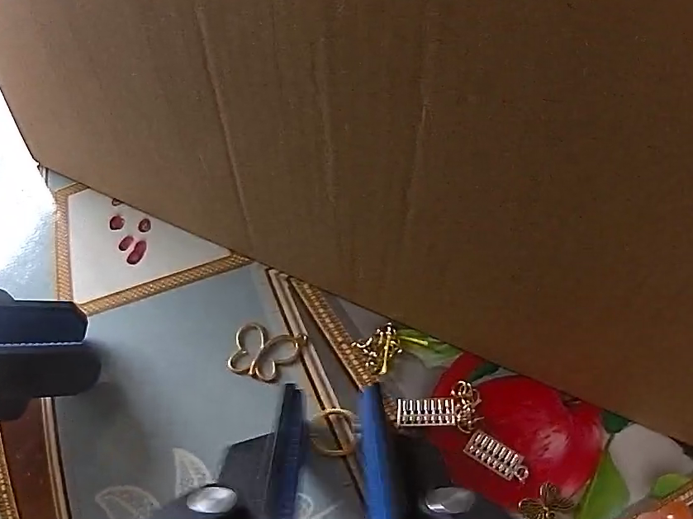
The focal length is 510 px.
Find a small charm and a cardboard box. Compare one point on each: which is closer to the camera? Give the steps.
Small charm: at (455, 411), depth: about 13.0 cm
Cardboard box: at (450, 83), depth: about 7.6 cm
Compare the depths: 7.6 < 13.0
Closer to the camera: cardboard box
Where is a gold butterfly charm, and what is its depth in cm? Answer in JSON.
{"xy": [542, 511], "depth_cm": 11.3}
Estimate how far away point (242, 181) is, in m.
0.127
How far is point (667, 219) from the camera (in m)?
0.073
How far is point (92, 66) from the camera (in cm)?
11.7
